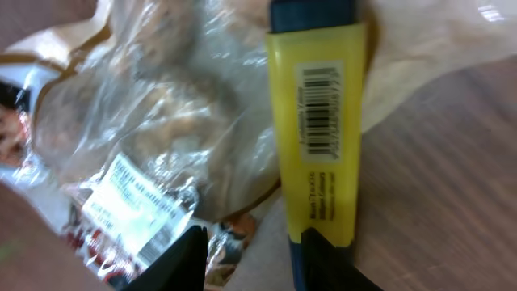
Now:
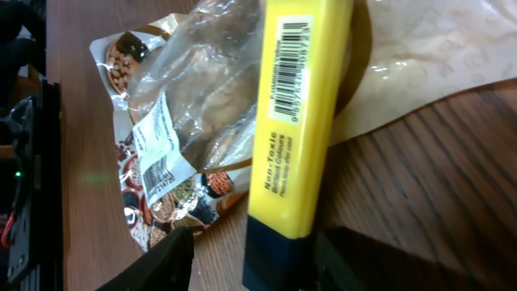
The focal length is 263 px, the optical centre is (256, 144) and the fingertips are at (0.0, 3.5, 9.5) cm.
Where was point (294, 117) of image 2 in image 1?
[334, 155]
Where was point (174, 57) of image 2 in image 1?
[115, 106]
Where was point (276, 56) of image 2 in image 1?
[300, 103]
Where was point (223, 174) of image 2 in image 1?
[245, 215]
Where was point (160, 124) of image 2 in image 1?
[133, 191]
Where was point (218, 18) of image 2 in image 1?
[165, 44]
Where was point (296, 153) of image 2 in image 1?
[341, 183]
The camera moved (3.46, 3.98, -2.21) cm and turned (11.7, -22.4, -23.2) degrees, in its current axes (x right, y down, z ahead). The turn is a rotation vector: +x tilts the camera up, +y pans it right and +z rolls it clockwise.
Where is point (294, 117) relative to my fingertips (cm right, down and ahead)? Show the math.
In image 1: (334, 155)
Lens distortion: small
Corrected for the turn = (334, 155) rotated by (-11.7, 22.4, 23.2) degrees = (445, 282)
Shift in y = 282 - 117 = 165 px
Pixels from centre = 282 - 144 = 138 px
Depth = (focal length * move down - pixels from centre * move ahead) / shift = (263 * 3.98 - 138 * (-2.21)) / 165 = (1046.74 - (-304.98)) / 165 = 1351.72 / 165 = 8.2 cm
Right of the camera = (x - centre x) * depth / focal length = (294 - 256) * 8.2 / 263 = 1.2 cm
Down from the camera = (y - centre y) * depth / focal length = (117 - 144) * 8.2 / 263 = -0.8 cm
From the fingertips = (right, down, depth) - fingertips = (1.2, -0.8, 8.2) - (0.0, 3.5, 9.5) = (1.2, -4.3, -1.3) cm
If I closed now, would that point be between the fingertips? no
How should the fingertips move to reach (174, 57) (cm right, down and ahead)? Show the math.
In image 1: (115, 106)
Lens distortion: small
Corrected for the turn = (115, 106) rotated by (-11.7, 22.4, 23.2) degrees = (241, 134)
Shift in y = 134 - 57 = 77 px
Pixels from centre = 134 - 144 = -10 px
Depth = (focal length * move down - pixels from centre * move ahead) / shift = (263 * 3.98 - (-10) * (-2.21)) / 77 = (1046.74 - 22.1) / 77 = 1024.64 / 77 = 13.3 cm
Right of the camera = (x - centre x) * depth / focal length = (174 - 256) * 13.3 / 263 = -4.1 cm
Down from the camera = (y - centre y) * depth / focal length = (57 - 144) * 13.3 / 263 = -4.4 cm
From the fingertips = (right, down, depth) - fingertips = (-4.1, -4.4, 13.3) - (0.0, 3.5, 9.5) = (-4.1, -7.9, 3.8) cm
If I closed now, would that point be between the fingertips? no
